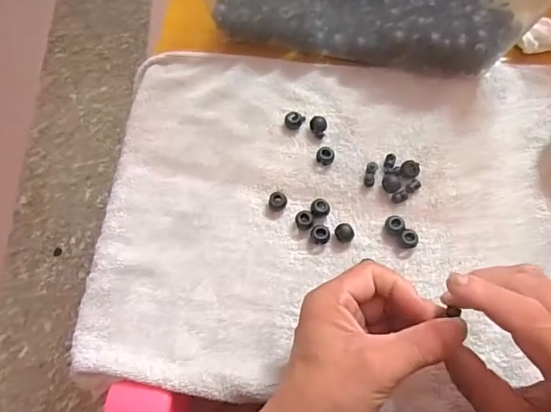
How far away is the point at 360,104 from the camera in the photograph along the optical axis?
419mm

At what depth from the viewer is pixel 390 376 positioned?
25.8 cm

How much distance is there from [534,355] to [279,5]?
35.0 centimetres

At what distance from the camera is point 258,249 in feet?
1.23

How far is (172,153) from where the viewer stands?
1.344 feet

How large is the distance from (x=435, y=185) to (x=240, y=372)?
219 mm

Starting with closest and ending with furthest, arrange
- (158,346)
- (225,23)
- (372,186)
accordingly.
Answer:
1. (158,346)
2. (372,186)
3. (225,23)

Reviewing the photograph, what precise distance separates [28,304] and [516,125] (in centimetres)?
85.8

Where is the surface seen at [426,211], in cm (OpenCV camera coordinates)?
(12.5, 0.4, 38.3)

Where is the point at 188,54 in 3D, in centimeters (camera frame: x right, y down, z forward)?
(-8.6, -15.0, 44.9)

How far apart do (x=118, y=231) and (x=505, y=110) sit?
1.164 feet

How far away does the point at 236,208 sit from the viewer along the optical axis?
388 millimetres

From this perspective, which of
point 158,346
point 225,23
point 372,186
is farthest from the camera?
point 225,23

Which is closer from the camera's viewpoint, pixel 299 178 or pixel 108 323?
pixel 108 323

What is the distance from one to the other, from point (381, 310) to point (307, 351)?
66mm

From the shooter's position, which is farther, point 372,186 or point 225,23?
point 225,23

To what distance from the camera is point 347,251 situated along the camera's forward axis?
373mm

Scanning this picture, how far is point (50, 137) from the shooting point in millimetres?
1066

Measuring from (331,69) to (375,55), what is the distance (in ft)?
0.14

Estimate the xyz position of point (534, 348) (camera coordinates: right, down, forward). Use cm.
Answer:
(13.0, 7.2, 23.7)

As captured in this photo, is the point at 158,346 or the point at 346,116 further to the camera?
the point at 346,116

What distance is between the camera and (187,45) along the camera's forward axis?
1.586 feet

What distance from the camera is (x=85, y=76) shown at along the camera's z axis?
121.1 cm
